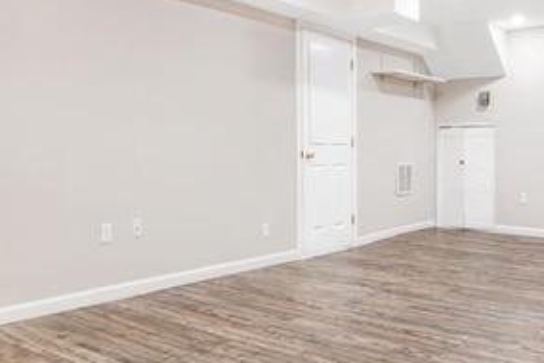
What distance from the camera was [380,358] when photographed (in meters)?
2.83

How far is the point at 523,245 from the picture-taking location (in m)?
5.84

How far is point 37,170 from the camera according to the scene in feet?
12.5

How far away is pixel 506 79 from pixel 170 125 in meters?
4.44

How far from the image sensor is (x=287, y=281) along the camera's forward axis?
4.59 m

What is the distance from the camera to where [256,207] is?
5109mm

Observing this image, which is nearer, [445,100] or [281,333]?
[281,333]

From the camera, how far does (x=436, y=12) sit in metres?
5.83

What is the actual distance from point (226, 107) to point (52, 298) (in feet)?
6.38

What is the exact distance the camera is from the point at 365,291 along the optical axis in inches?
165

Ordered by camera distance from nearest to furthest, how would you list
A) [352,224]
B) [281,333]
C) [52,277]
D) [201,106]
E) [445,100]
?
[281,333], [52,277], [201,106], [352,224], [445,100]

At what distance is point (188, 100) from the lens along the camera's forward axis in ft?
15.0

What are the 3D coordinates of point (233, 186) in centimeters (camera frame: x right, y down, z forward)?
(-30, 3, 492)

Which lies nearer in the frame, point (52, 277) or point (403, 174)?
point (52, 277)

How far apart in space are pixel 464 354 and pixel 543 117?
458 cm

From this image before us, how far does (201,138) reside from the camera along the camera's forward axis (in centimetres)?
467

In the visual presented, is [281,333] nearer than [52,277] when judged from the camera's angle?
Yes

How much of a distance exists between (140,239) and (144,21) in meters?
1.62

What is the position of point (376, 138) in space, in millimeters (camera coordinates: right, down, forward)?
(1272, -516, 6460)

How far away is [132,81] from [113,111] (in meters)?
0.27

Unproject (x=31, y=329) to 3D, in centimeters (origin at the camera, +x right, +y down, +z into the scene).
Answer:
(-138, 86, 359)

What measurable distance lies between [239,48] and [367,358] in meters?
3.02

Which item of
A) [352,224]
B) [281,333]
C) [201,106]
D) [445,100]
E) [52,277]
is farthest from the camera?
[445,100]
